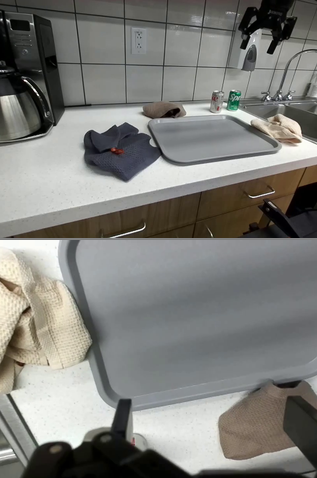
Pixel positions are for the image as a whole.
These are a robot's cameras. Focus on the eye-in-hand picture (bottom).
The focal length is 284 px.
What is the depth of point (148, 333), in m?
0.447
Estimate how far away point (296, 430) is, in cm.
14.6
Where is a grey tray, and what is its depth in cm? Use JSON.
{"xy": [215, 318], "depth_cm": 44.6}
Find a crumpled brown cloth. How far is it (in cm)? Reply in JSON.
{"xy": [253, 427], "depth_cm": 50.5}
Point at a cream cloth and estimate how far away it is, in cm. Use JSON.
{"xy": [20, 326], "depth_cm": 37.0}
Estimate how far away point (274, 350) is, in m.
0.486
